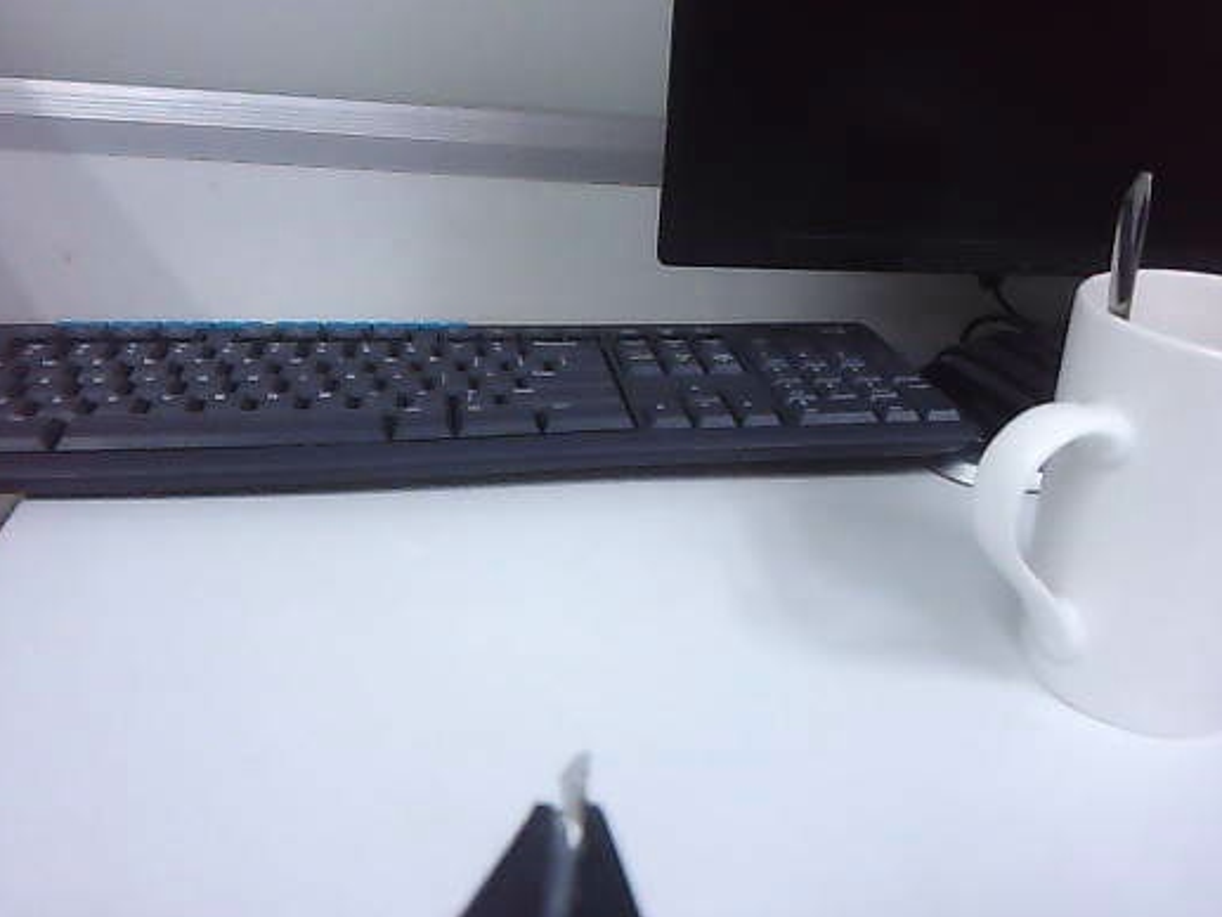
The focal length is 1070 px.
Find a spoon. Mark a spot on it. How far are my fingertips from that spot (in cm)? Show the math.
Where the fingertips would meet: at (572, 841), depth: about 9.5 cm
Spoon: at (1131, 251), depth: about 28.7 cm
Forward = object depth - fingertip depth = 28.7 - 9.5 = 19.2 cm
Right of the fingertips: about 13.0 cm
Down from the fingertips: about -8.1 cm
Distance = sqrt(forward^2 + right^2 + down^2) = sqrt(19.2^2 + 13.0^2 + (-8.1)^2) = 24.6 cm
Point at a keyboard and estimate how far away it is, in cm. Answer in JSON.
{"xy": [424, 398], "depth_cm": 43.7}
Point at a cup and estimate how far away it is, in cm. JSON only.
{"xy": [1190, 502], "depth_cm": 29.1}
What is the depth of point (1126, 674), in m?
0.319
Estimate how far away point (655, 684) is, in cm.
32.5
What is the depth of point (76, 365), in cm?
44.5
